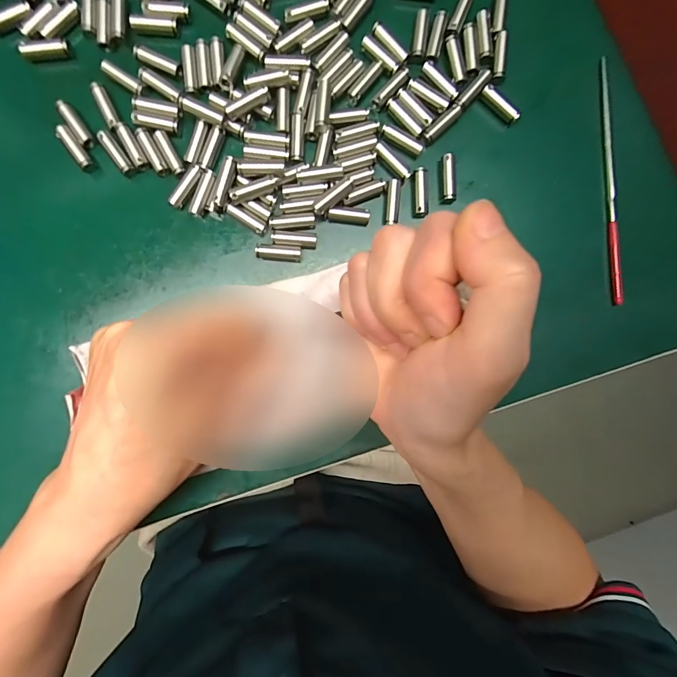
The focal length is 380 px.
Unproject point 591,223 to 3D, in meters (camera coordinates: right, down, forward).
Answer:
(0.146, -0.066, 0.221)

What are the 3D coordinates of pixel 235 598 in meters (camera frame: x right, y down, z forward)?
(-0.061, 0.154, 0.226)

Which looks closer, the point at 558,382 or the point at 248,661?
the point at 248,661

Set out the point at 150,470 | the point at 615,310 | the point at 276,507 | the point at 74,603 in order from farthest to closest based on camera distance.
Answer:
the point at 276,507 > the point at 615,310 > the point at 74,603 > the point at 150,470

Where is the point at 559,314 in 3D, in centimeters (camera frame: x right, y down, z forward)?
(13.3, -1.5, 23.1)

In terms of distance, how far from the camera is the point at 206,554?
0.988ft

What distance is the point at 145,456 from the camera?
0.153 meters

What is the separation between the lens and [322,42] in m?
0.207

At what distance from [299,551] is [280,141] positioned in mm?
264

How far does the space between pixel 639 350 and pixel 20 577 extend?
0.322m

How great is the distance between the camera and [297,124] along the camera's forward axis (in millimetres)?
208

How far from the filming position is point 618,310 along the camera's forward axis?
0.737 ft

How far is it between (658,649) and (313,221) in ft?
0.927

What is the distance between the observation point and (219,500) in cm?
21.2

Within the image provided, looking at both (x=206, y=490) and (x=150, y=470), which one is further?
(x=206, y=490)

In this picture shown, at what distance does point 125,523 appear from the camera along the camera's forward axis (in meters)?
0.159

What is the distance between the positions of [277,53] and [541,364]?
23.2cm

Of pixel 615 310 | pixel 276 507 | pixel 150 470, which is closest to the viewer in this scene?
pixel 150 470

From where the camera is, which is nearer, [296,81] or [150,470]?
[150,470]

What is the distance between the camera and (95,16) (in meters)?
0.205

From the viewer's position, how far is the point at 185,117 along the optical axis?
0.211m

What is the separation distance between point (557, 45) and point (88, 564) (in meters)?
0.352

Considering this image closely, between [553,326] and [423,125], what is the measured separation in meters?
0.140
